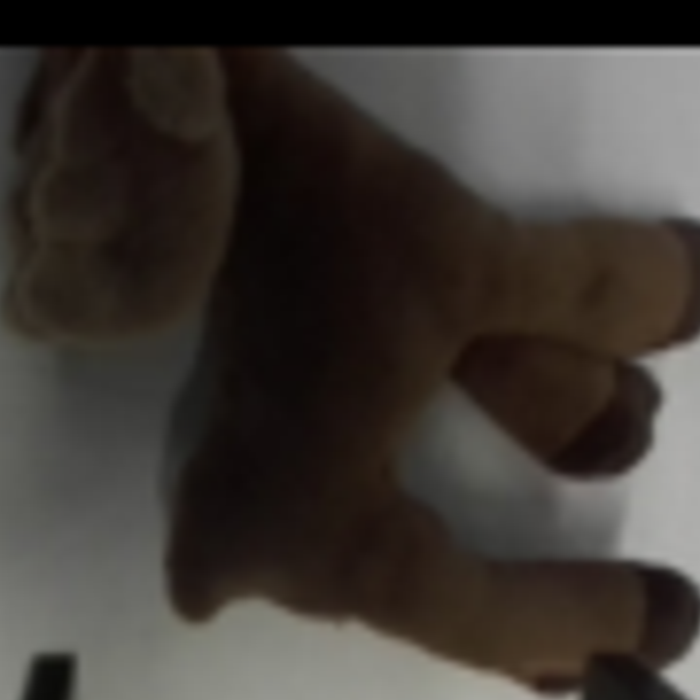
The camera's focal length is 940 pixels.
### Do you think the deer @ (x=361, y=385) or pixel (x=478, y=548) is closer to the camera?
The deer @ (x=361, y=385).

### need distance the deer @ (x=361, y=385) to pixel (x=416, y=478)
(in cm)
6.1 cm.

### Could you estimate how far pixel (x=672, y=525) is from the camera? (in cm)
27.6 cm.

